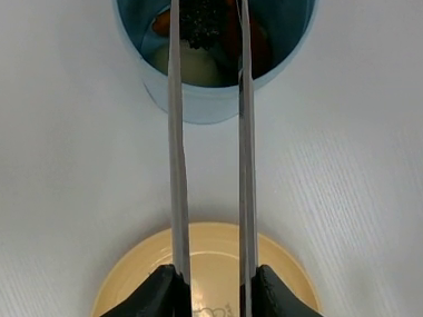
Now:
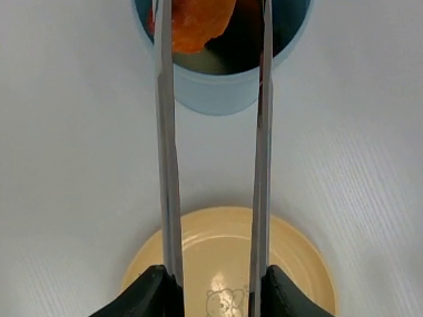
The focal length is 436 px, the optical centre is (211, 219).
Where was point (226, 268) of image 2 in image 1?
[206, 286]
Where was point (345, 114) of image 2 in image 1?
[335, 126]
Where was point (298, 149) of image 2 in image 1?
[286, 162]
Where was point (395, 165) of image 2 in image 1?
[385, 181]
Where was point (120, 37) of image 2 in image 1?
[97, 35]
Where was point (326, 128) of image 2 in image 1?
[315, 141]
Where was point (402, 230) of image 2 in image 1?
[390, 249]
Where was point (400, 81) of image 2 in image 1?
[392, 94]
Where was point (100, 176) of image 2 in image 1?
[72, 185]
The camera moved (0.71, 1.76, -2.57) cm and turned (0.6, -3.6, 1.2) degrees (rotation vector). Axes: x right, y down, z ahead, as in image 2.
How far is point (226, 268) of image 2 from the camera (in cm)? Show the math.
In image 1: (206, 286)
Lens distortion: small
Without the rotation = (206, 286) rotated by (-0.6, 3.6, -1.2) degrees = (235, 291)
Shift in y = 291 − 268 = 23 px
Pixels from centre = 291 − 219 = 72 px
Depth = (focal length × move down − pixels from centre × move ahead) ÷ shift = (436 × 1.76 − 72 × (-2.57)) ÷ 23 = (767.36 − (-185.04)) ÷ 23 = 952.4 ÷ 23 = 41.4 cm
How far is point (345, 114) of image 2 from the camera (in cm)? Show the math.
In image 1: (335, 126)
Lens distortion: small
Without the rotation = (335, 126) rotated by (-0.6, 3.6, -1.2) degrees = (363, 126)
Shift in x = 363 − 345 = 18 px
Pixels from centre = 363 − 211 = 152 px
Depth = (focal length × move right − pixels from centre × move ahead) ÷ shift = (436 × 0.71 − 152 × (-2.57)) ÷ 18 = (309.56 − (-390.64)) ÷ 18 = 700.2 ÷ 18 = 38.9 cm
